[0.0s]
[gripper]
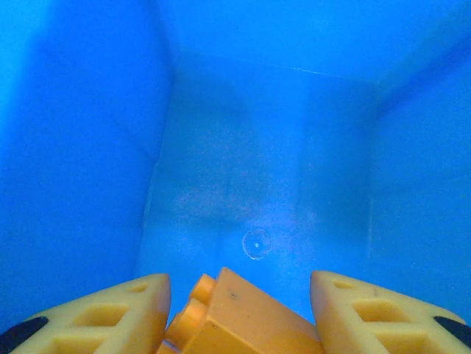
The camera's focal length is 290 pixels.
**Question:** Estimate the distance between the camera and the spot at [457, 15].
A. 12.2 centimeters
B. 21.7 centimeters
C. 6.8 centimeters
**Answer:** A

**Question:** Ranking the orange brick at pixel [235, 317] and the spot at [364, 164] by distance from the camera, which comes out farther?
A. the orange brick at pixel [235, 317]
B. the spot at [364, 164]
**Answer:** B

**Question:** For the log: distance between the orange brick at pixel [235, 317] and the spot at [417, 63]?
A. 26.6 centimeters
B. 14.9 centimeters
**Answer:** B

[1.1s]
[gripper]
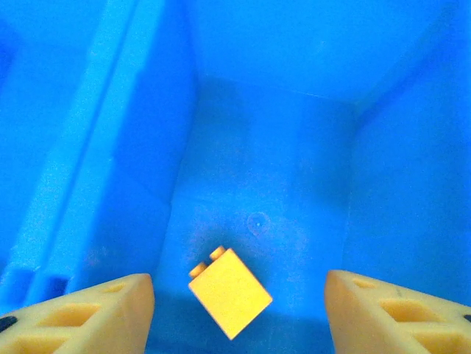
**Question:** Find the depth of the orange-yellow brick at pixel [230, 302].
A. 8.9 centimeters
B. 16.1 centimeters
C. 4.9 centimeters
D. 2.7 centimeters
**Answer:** B

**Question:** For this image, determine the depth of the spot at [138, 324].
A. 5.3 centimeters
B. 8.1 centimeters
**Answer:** B

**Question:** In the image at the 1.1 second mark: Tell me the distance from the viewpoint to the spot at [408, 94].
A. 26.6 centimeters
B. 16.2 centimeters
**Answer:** B

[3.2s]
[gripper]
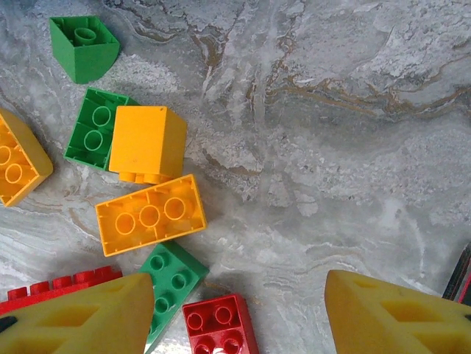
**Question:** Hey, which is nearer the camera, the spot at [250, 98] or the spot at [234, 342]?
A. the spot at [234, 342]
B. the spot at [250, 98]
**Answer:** A

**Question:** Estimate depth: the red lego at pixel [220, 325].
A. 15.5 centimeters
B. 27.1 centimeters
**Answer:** A

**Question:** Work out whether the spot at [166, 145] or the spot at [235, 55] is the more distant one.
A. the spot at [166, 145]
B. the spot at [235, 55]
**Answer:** B

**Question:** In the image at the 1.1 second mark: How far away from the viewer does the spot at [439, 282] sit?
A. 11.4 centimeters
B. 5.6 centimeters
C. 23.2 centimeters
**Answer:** A

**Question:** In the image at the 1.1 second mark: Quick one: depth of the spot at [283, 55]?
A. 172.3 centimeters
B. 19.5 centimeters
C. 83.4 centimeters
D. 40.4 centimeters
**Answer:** B

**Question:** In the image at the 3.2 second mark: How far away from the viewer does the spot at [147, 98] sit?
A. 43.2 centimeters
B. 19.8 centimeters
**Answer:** B

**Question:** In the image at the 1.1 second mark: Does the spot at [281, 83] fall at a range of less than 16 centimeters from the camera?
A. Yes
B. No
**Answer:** B

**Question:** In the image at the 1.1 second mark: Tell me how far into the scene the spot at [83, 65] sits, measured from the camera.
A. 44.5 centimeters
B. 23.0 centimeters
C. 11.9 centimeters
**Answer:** B

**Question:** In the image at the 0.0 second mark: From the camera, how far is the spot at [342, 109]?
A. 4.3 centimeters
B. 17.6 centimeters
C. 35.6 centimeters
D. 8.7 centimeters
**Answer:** B

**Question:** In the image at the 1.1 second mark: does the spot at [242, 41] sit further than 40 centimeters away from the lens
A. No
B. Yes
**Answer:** A

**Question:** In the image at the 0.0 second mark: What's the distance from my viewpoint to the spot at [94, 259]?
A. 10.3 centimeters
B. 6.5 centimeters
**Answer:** A

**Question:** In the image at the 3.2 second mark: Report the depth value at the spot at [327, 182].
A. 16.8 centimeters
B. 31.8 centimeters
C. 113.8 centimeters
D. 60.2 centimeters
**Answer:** A

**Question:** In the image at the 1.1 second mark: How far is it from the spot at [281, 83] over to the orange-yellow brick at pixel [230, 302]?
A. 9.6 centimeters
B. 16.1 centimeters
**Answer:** B

